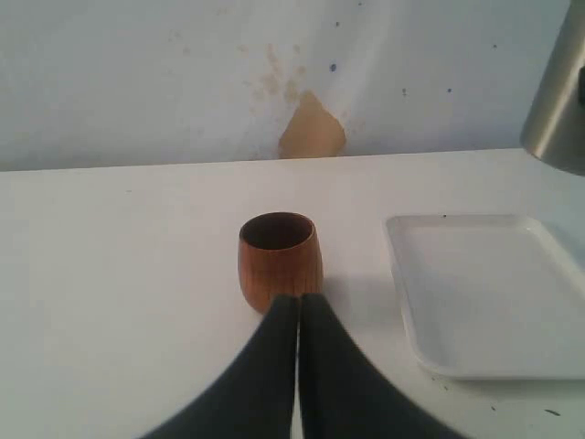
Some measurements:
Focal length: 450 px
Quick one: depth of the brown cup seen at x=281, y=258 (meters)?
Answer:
Maybe 0.360 meters.
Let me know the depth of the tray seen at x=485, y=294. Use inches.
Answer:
16.6 inches from the camera.
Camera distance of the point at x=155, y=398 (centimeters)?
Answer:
Roughly 34.1 centimeters.
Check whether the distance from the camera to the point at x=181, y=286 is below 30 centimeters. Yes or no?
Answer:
no
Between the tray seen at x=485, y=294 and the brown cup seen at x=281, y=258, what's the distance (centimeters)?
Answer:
20.3 centimeters or so.
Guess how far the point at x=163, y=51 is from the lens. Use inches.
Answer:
Roughly 27.9 inches from the viewpoint.
